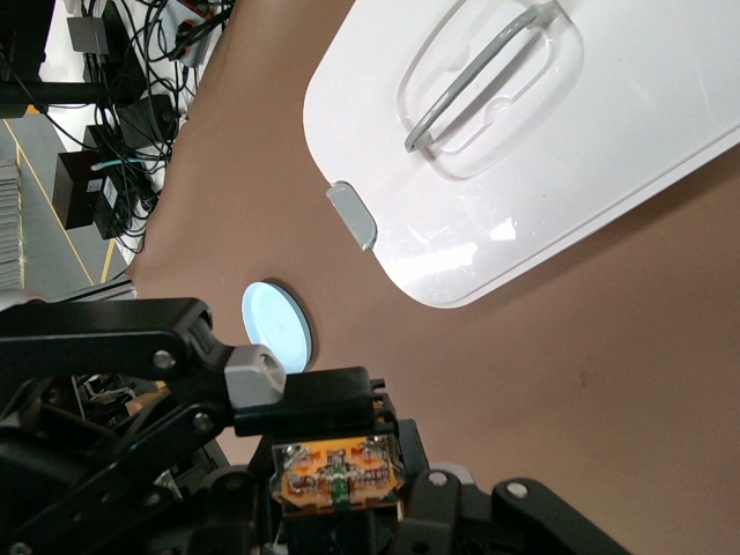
**does the point located at (337, 474) exceed 3 inches in distance from the camera
Return a boolean.**
true

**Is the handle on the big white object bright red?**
No, the handle is grey.

**Who is nearer to the camera, the spot at (75, 120) or the spot at (478, 463)?**
the spot at (478, 463)

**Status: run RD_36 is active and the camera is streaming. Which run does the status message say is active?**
The active run is RD_36.

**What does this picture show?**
A robot's black gripper is over a brown surface with a large white lid-like object and a light blue round item, and there are tangled black cables in the background.

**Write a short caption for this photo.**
A wrist camera view of a brown tabletop with a white handled lid and a pale blue disc.

